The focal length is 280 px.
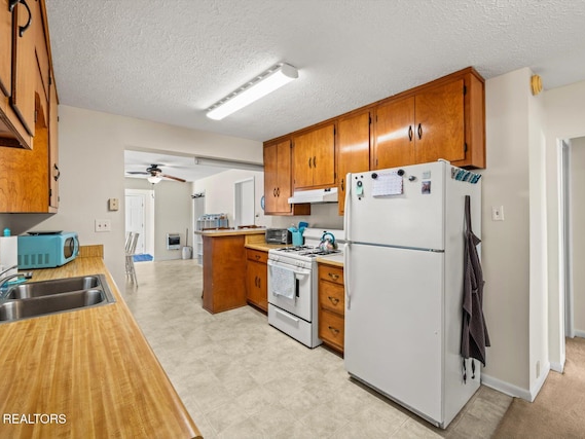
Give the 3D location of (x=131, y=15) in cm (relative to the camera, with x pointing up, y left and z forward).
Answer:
(110, 87, 155)

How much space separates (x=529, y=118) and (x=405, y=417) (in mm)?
2227

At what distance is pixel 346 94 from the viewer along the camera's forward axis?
2.51 metres

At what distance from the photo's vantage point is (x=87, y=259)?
110 inches

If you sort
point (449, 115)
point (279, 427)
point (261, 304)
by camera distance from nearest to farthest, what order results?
point (279, 427) → point (449, 115) → point (261, 304)

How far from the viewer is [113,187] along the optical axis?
10.0 ft

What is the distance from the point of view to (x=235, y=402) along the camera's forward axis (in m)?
1.97

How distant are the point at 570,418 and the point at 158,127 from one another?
436cm

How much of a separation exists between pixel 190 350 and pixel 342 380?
146 cm

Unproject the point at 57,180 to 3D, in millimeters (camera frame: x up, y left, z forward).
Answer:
(330, 1984, 2453)

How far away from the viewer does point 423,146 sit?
2281mm

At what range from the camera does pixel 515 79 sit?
1991mm

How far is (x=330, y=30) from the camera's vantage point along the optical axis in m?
1.62

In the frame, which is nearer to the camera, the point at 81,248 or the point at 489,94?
the point at 489,94

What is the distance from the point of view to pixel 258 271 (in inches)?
146

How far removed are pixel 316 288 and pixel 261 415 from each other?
46.2 inches

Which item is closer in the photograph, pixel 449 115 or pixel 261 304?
pixel 449 115

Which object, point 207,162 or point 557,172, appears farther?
point 207,162

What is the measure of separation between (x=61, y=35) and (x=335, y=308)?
8.98 ft

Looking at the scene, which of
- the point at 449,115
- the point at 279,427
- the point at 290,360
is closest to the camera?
the point at 279,427

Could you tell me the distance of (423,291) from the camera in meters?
1.73

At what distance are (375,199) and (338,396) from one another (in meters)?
1.44

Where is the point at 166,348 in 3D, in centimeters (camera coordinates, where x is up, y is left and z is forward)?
(-124, 122, 277)
